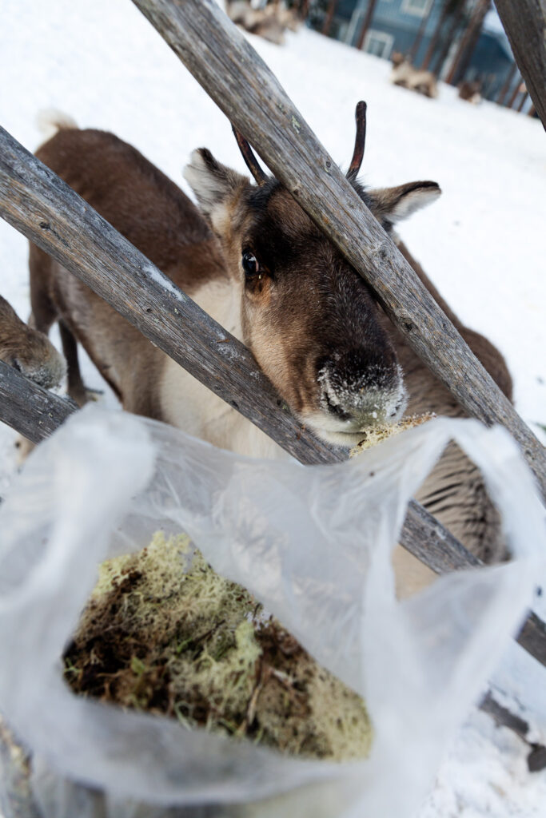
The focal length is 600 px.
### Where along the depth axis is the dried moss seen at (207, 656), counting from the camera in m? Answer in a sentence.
The range from the camera to the dried moss seen at (207, 656) is 0.383 m.

